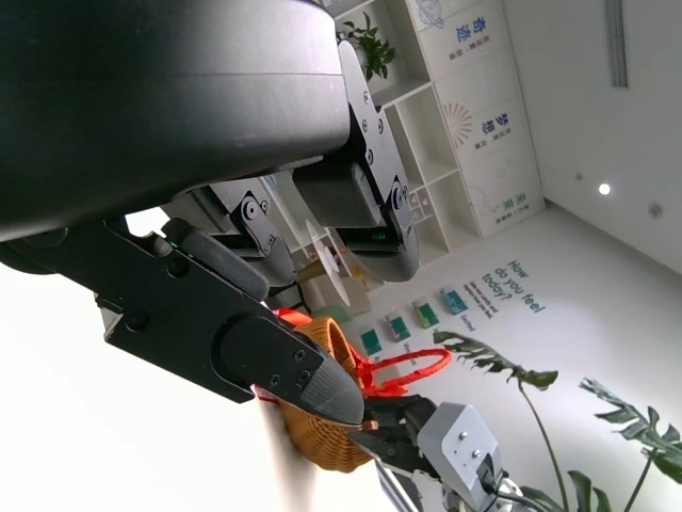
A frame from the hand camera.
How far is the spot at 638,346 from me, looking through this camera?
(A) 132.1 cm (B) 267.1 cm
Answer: B
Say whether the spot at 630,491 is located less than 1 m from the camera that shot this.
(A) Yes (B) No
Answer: B
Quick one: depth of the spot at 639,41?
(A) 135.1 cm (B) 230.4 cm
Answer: B
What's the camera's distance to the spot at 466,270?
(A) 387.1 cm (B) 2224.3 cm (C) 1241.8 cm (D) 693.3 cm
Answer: A
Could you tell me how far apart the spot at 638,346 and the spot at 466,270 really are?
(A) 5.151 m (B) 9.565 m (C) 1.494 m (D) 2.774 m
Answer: C
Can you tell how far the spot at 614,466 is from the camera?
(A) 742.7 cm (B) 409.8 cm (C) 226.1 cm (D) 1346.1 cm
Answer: C
